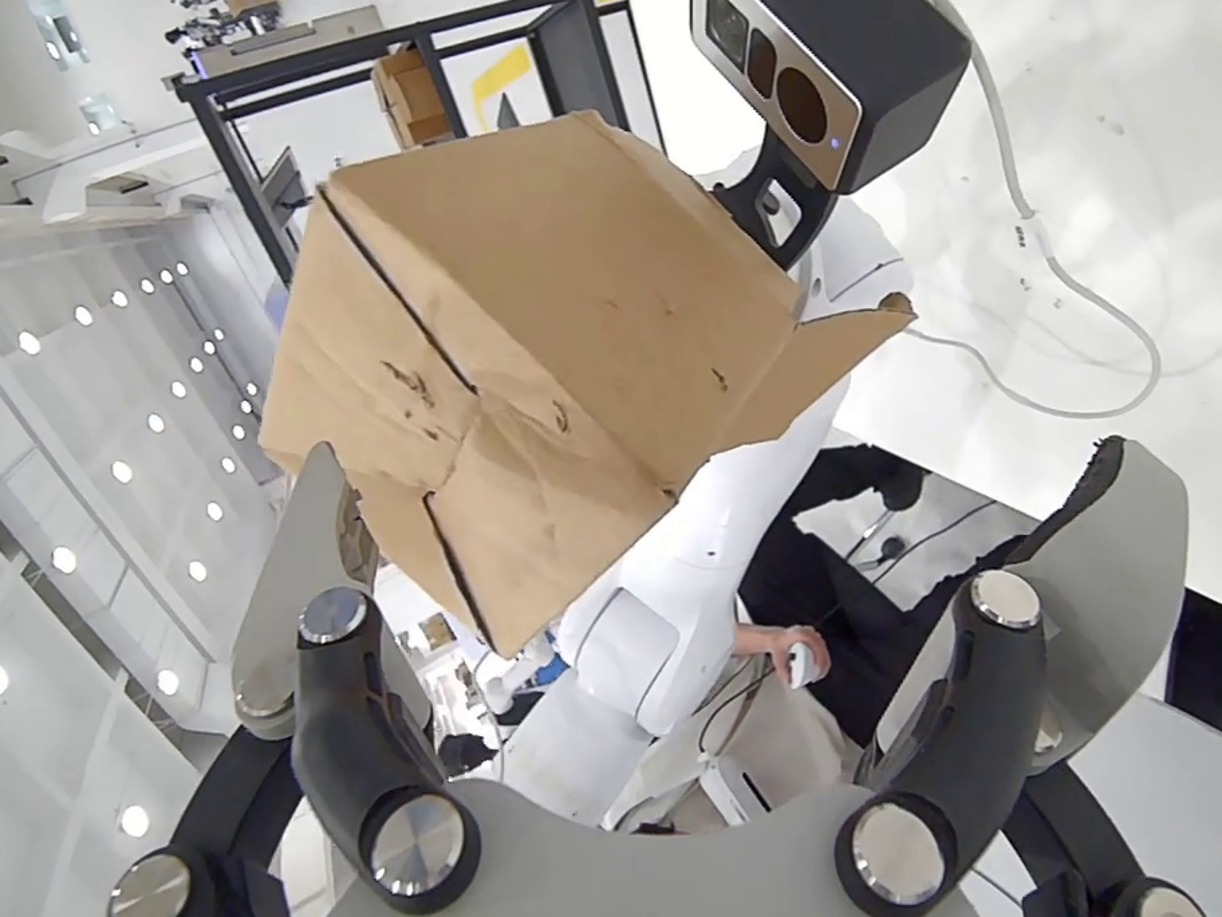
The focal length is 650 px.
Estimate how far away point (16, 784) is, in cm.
265.7
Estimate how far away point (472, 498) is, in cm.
13.8
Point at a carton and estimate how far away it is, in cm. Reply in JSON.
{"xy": [533, 353], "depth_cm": 11.5}
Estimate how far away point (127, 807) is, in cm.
313.2
